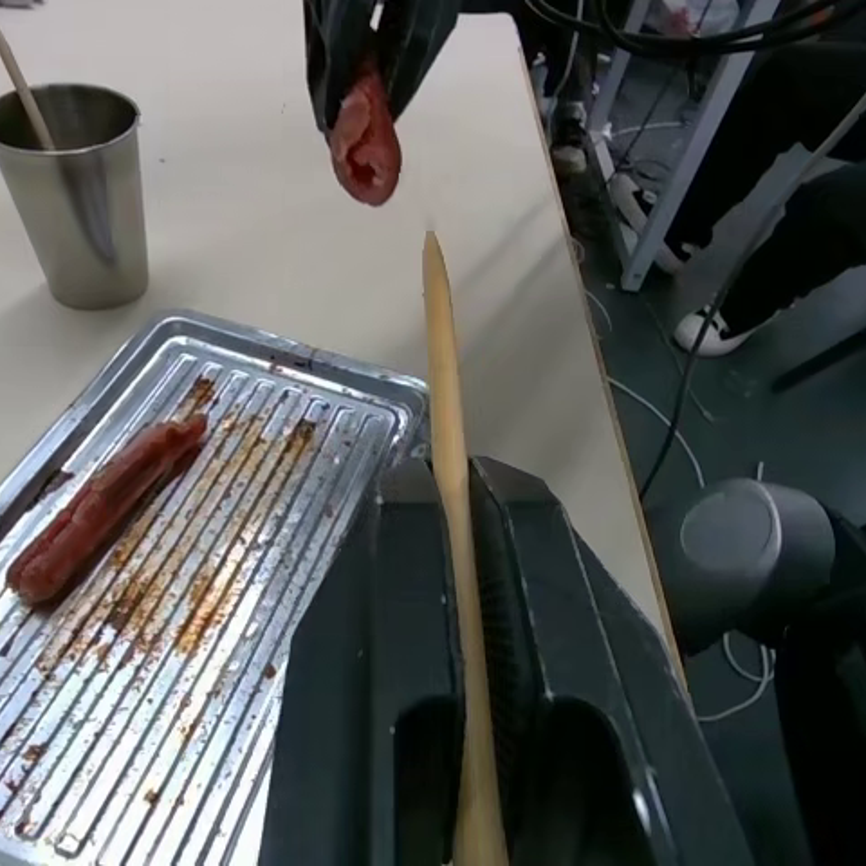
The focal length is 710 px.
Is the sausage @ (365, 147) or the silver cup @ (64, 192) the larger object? the silver cup
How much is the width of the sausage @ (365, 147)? 0.017 m
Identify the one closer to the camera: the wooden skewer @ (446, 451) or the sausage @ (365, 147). the wooden skewer
